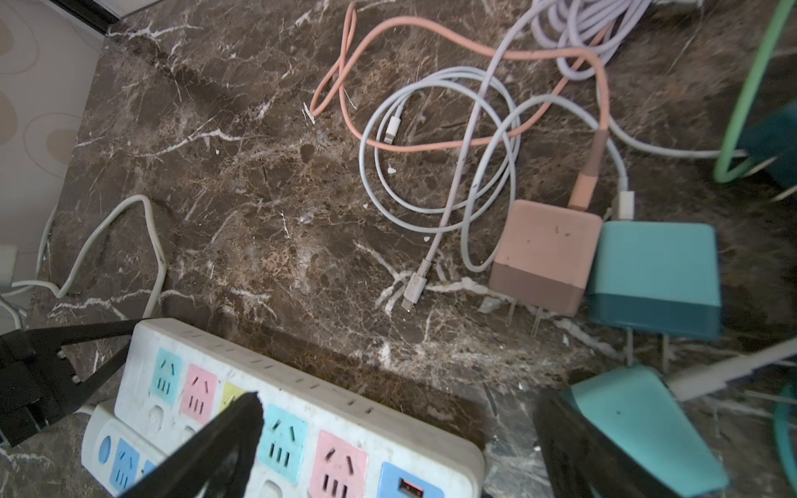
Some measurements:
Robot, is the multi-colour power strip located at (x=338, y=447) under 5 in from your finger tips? Yes.
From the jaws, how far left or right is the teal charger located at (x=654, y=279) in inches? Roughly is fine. Right 4 in.
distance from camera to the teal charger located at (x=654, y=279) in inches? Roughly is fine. 5 in.
